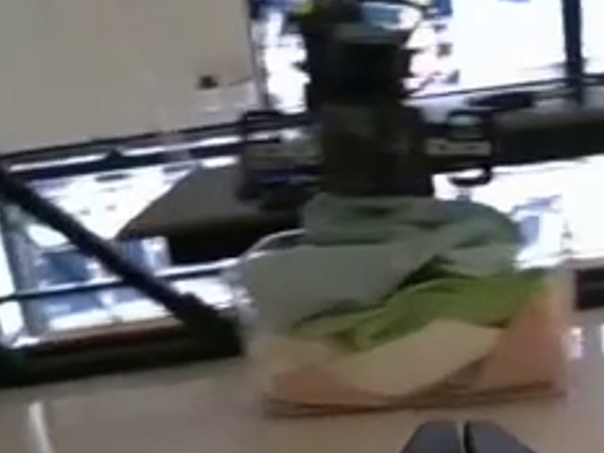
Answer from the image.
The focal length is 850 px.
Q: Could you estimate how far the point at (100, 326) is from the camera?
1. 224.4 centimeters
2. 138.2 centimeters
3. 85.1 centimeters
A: 3
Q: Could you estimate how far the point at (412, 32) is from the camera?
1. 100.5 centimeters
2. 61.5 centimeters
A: 2
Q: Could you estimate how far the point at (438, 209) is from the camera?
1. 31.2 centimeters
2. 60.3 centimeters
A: 2
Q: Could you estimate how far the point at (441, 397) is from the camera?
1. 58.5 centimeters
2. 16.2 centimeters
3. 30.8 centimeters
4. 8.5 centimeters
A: 1
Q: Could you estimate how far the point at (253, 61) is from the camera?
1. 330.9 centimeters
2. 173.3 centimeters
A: 1
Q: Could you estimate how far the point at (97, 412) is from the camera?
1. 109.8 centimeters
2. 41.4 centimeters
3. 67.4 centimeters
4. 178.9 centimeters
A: 3
